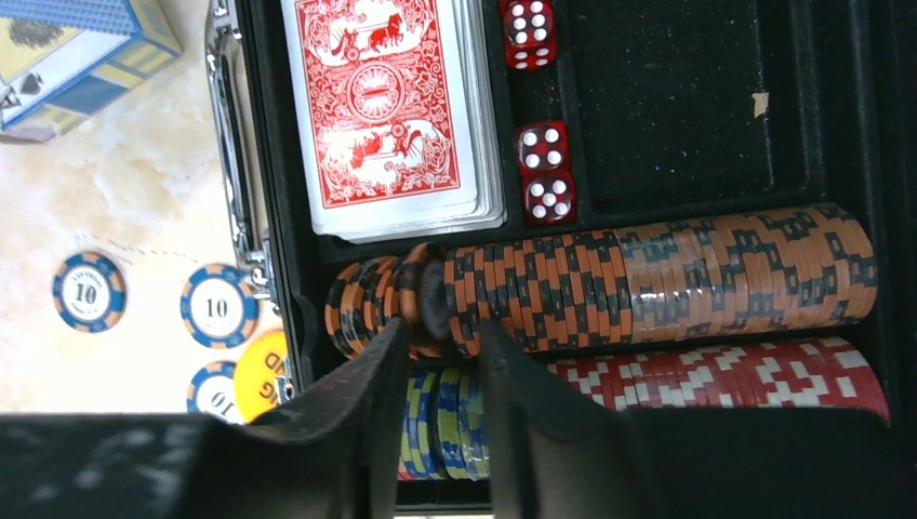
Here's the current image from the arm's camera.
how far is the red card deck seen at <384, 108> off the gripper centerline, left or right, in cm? left: 2.3 cm
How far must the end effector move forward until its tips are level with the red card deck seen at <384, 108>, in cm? about 7.0 cm
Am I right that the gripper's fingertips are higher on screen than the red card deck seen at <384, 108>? no
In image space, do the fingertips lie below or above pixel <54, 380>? above
